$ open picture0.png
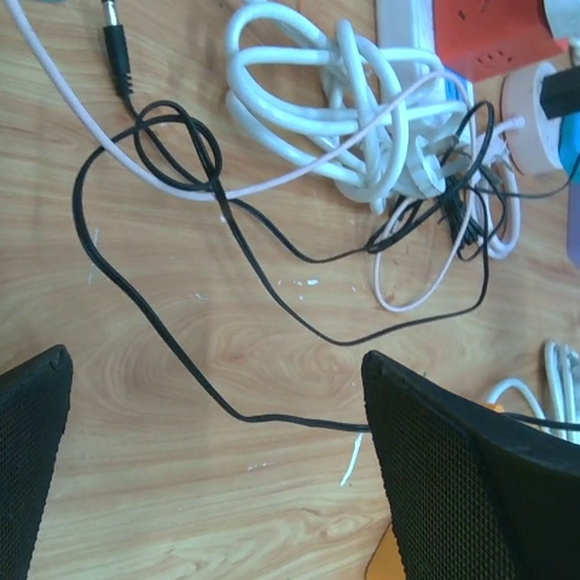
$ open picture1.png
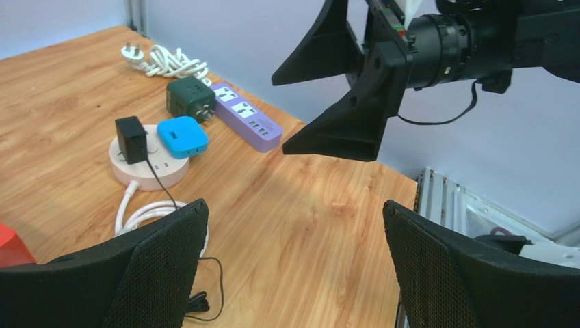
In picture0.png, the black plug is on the left.
